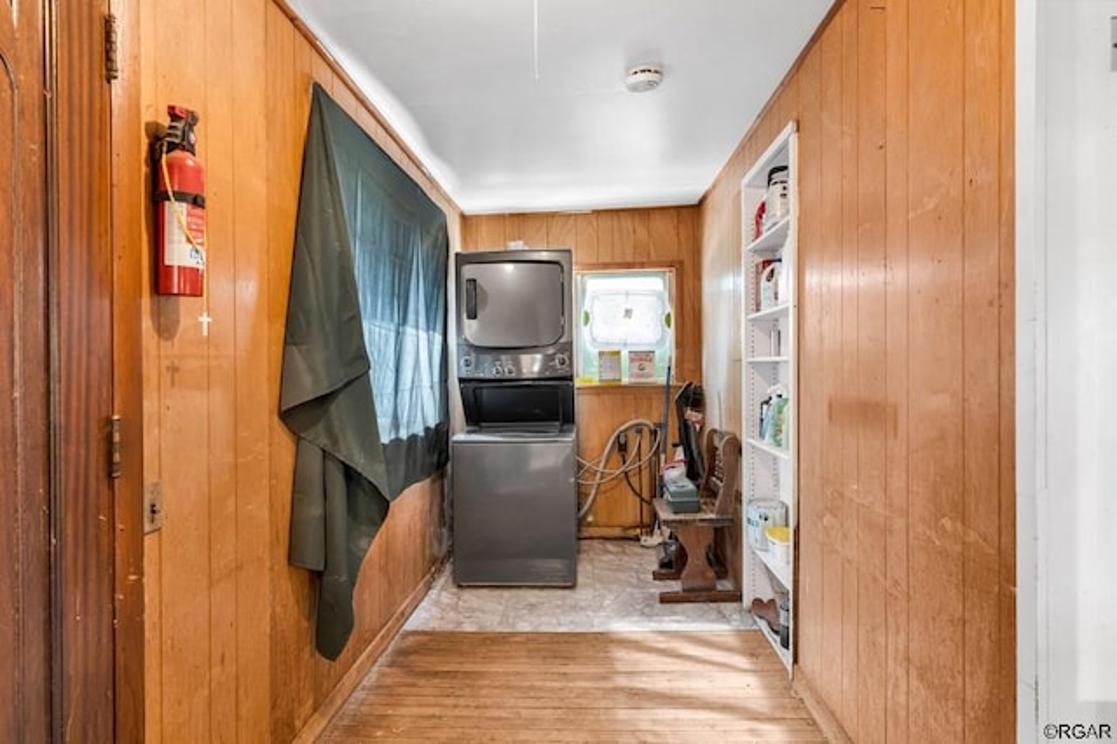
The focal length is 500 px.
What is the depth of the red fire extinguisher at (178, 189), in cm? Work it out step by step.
Opposite edges: (177, 105), (180, 296)
True span ≈ 39.5 cm
Span in pixels = √((180 - 177)² + (296 - 105)²) = 191 px
Depth = focal length × true span / span in pixels = 500 × 39.5 / 191 = 103.4 cm
